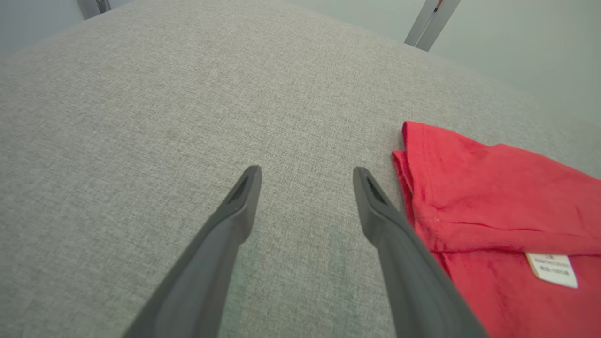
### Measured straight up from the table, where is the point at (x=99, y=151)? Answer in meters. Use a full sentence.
Relative to the table, the height of the point at (x=99, y=151) is 0.000 m.

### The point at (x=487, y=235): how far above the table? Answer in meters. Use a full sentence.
Relative to the table, the height of the point at (x=487, y=235) is 0.020 m.

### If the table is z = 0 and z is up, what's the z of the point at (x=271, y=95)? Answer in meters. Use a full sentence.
The point at (x=271, y=95) is 0.000 m above the table.

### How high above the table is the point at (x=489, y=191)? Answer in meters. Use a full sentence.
The point at (x=489, y=191) is 0.020 m above the table.

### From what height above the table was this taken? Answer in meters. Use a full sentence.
The lens's height over the table is 0.128 m.

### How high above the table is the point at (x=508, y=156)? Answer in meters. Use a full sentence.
Relative to the table, the height of the point at (x=508, y=156) is 0.023 m.

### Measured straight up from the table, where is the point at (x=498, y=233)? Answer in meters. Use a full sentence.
Measured up from the table, the point at (x=498, y=233) is at 0.021 m.

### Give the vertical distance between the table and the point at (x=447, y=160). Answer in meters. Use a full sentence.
Relative to the table, the height of the point at (x=447, y=160) is 0.017 m.

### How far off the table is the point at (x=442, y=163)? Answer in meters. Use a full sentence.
Measured up from the table, the point at (x=442, y=163) is at 0.017 m.

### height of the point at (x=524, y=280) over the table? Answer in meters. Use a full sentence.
Relative to the table, the height of the point at (x=524, y=280) is 0.015 m.

